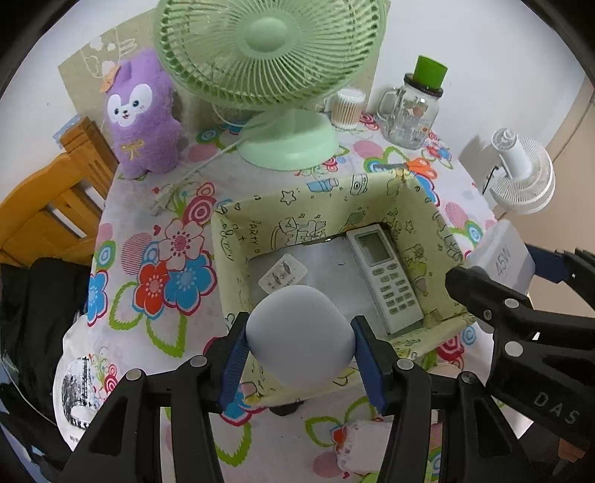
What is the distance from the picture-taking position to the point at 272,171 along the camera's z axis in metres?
0.320

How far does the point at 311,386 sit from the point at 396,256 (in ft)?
0.597

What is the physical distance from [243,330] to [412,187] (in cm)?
19.8

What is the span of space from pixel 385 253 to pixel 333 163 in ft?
0.574

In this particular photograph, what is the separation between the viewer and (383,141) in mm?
367

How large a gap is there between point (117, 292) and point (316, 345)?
286 mm

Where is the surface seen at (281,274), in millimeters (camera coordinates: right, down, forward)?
(-16, 13, 197)

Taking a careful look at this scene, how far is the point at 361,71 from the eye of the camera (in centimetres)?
17.5

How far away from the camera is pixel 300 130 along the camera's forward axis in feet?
1.080

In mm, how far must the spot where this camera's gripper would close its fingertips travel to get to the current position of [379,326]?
128

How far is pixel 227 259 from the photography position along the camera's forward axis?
160mm

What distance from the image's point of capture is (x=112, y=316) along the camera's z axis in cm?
21.9

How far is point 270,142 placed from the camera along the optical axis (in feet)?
1.045

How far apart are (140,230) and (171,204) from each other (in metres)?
0.062

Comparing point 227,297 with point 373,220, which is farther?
point 373,220

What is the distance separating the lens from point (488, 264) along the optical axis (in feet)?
0.283

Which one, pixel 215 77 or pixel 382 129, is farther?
pixel 382 129

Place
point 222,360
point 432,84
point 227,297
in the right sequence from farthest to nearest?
point 432,84 > point 227,297 > point 222,360

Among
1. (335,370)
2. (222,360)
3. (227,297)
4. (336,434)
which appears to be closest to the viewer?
(222,360)

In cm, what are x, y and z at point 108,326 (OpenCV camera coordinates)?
(-25.1, 8.8, 21.2)

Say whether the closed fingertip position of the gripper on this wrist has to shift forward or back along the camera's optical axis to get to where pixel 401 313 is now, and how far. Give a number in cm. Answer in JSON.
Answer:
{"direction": "forward", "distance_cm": 8.0}

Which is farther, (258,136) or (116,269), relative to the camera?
(258,136)

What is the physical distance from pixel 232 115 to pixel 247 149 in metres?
0.123

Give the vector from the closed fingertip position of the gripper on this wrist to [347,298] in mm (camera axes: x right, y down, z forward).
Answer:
(52, 7, 108)

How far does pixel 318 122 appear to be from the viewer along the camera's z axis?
345mm

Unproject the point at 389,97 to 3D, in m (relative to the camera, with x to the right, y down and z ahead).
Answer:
(0.161, -0.289, 0.309)

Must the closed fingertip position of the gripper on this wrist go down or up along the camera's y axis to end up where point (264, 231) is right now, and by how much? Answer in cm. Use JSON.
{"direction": "up", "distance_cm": 6.0}
